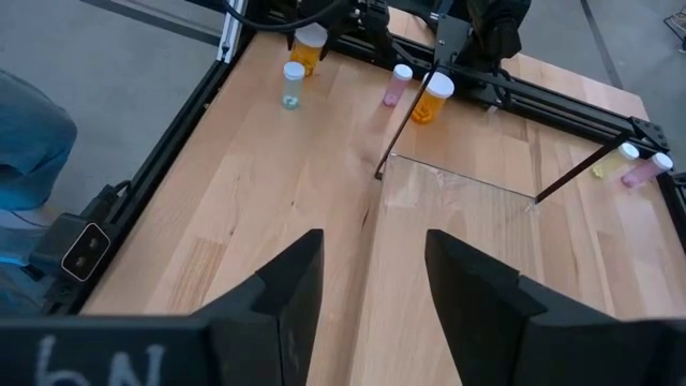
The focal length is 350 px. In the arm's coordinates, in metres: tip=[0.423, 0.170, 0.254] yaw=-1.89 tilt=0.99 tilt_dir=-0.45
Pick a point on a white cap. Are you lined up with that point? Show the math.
White cap: pixel (311, 35)
Spot straight below the gripper: (297, 373)
Offset right in the picture ≈ -0.019 m (as if seen from straight overhead; perspective puts the point's pixel right of the landing spot)
Offset up in the picture ≈ 0.404 m
Picture right, in the arm's axes = (cos(yaw), sin(yaw)) = (cos(-1.89), sin(-1.89)) = (-0.314, -0.949)
Picture up, in the arm's axes = (-sin(yaw), cos(yaw)) = (0.949, -0.314)
Move = offset right × picture right + offset up × picture up = -0.019 × (-0.314, -0.949) + 0.404 × (0.949, -0.314) = (0.389, -0.109) m
New position = tip + move = (0.423, 0.170) + (0.389, -0.109) = (0.812, 0.061) m
Length of the move = √(0.389² + (-0.109)²) = 0.404 m
Lined up (within 0.02 m)? 0.404 ≥ 0.02, so no
